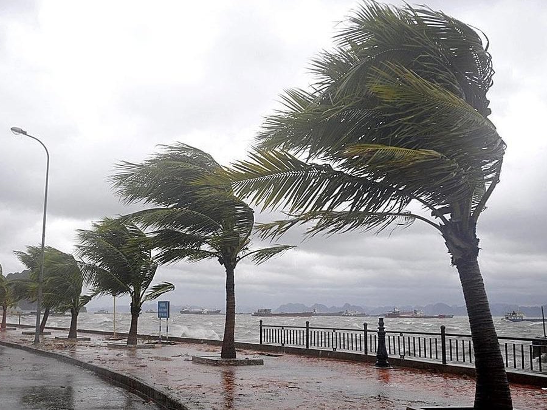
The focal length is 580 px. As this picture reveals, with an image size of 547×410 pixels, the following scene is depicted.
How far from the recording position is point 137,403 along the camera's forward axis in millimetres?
9848

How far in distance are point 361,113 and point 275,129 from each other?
1.64m

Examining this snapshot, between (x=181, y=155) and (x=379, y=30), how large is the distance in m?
10.4

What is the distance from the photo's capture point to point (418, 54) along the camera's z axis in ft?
25.7

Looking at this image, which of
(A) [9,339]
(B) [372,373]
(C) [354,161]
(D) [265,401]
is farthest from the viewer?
(A) [9,339]

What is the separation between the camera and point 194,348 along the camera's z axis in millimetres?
23944

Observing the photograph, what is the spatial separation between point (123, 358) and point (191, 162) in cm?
663

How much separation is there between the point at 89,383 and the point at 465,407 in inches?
321

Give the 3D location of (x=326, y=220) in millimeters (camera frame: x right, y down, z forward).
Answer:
(698, 208, 7690)

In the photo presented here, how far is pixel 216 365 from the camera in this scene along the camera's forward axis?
1585 centimetres

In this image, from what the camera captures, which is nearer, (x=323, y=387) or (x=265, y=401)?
(x=265, y=401)

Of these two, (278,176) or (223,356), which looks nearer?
(278,176)

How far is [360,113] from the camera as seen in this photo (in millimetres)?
7929

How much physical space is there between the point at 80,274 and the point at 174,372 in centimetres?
1324

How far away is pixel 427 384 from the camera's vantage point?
12184 millimetres

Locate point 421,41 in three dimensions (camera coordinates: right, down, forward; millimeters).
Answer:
(1925, -2139, 7665)

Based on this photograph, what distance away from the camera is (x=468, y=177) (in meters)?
7.32

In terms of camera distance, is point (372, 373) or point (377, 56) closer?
point (377, 56)

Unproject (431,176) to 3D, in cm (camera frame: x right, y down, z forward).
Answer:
(192, -35, 714)

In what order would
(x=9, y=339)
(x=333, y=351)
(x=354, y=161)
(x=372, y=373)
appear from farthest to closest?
(x=9, y=339) → (x=333, y=351) → (x=372, y=373) → (x=354, y=161)

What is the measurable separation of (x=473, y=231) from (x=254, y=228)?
290 cm

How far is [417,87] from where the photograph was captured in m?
6.55

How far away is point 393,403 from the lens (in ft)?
31.1
